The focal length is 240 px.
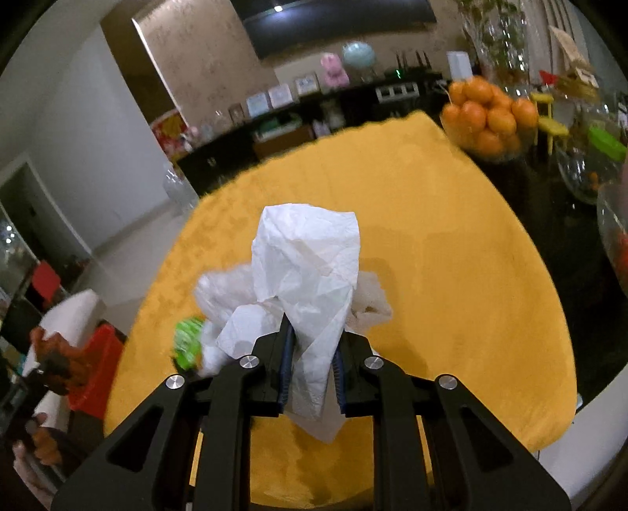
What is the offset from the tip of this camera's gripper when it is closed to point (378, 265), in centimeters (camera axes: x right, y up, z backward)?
(6.7, 3.0, -11.6)

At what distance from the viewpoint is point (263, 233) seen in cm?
13.8

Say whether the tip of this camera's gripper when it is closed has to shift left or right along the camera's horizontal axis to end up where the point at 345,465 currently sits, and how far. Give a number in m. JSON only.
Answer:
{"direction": "right", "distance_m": 0.022}

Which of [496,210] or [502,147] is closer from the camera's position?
[496,210]

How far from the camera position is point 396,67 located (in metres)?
1.134

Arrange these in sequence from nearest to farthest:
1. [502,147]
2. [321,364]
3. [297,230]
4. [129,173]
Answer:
[321,364]
[297,230]
[502,147]
[129,173]

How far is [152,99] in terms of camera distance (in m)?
1.307

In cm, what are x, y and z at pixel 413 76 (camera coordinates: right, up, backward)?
(53.1, 96.4, -93.0)

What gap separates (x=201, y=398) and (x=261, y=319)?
6.4 centimetres

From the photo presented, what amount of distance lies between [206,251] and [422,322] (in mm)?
349

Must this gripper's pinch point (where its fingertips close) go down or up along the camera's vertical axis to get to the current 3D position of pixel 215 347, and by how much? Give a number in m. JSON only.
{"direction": "down", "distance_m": 0.038}

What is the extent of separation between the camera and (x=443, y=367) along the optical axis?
0.150m

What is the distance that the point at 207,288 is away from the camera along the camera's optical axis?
18.4 centimetres

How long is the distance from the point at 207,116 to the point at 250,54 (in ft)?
1.924

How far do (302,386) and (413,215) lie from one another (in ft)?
0.810

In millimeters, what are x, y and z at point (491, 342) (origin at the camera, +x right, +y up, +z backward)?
(141, -66, -145)

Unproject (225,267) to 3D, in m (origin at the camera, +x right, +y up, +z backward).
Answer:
(-0.126, -0.013, -0.334)

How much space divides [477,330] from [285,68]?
5.822ft

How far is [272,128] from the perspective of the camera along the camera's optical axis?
4.263 feet

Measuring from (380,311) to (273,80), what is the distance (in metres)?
1.767

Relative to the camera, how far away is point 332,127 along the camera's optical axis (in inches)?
53.29

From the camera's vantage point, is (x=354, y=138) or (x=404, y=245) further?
(x=354, y=138)

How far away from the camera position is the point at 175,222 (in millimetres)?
1746

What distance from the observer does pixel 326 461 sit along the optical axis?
0.130m

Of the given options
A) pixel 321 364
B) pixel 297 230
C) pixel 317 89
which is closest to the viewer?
pixel 321 364

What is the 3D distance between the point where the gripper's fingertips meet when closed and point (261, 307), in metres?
0.031

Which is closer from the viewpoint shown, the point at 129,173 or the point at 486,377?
the point at 486,377
